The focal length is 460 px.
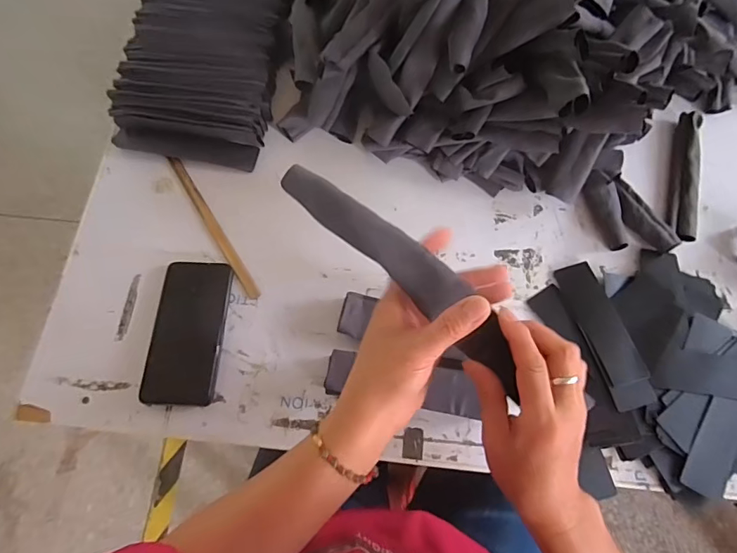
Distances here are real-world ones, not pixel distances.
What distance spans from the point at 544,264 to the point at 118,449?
119.0 cm

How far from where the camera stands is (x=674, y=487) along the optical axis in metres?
0.479

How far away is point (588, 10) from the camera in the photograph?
20.20 inches

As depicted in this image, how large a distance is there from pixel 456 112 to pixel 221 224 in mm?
321

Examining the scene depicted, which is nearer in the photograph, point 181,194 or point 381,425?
point 381,425

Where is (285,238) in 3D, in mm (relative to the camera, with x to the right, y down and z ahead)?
(-105, -47, 587)

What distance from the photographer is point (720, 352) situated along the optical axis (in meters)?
0.522

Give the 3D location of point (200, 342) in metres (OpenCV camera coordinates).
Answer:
(-0.194, 0.076, 0.534)

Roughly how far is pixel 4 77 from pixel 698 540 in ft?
9.009

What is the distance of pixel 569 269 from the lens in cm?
57.3

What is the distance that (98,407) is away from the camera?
516 mm

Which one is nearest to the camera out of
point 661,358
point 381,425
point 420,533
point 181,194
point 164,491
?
point 381,425

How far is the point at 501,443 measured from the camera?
0.332 m

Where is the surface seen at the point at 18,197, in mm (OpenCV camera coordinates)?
(-1269, -286, 1693)

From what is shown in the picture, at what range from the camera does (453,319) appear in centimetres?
31.5

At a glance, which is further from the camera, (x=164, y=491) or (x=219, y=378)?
(x=164, y=491)

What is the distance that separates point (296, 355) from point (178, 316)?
0.146 meters

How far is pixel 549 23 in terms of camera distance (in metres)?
0.459

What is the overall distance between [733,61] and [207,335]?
77.9 centimetres

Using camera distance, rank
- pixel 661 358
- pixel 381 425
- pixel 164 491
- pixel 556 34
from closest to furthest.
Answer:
pixel 381 425, pixel 556 34, pixel 661 358, pixel 164 491

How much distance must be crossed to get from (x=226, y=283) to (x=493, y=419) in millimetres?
358

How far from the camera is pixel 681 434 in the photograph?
49.5cm

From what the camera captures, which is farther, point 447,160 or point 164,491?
point 164,491
